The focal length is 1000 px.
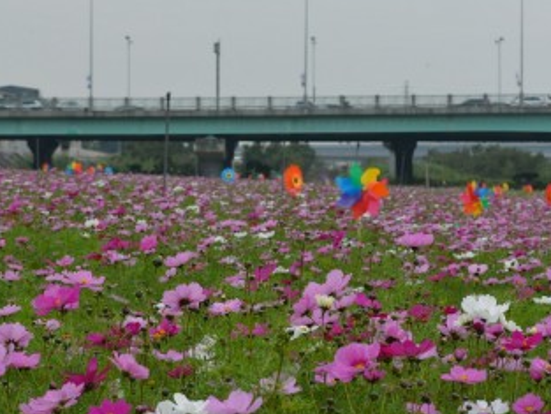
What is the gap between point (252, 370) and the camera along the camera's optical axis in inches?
142

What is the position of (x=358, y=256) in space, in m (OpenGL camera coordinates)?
(0.65, -0.39, -7.90)

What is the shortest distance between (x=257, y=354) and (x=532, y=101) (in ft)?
175

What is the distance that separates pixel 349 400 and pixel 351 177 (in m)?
5.85

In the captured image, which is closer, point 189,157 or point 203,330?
point 203,330

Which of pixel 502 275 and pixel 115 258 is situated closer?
pixel 115 258

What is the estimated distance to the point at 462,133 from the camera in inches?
2171

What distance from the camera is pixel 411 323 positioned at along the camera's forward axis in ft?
14.8

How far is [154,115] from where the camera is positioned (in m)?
55.7

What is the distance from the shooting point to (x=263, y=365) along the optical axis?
145 inches

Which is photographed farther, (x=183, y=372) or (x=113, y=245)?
(x=113, y=245)

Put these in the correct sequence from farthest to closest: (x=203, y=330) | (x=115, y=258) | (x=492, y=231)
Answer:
(x=492, y=231)
(x=115, y=258)
(x=203, y=330)

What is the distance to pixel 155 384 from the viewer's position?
12.2 feet

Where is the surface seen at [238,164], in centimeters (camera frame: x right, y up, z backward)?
(-256, 292, -6920)

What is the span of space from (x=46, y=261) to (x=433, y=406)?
3.93 meters

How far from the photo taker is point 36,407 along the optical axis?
2.46 metres

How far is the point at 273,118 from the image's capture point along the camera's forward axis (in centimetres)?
5546

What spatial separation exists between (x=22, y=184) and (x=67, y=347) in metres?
9.09

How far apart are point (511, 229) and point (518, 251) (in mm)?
2689

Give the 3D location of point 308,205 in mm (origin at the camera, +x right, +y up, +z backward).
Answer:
(403, 21, -12132)

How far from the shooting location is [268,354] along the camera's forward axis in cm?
390

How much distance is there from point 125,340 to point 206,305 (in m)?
0.71

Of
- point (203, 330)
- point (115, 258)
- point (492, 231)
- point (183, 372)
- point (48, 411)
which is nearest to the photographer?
point (48, 411)
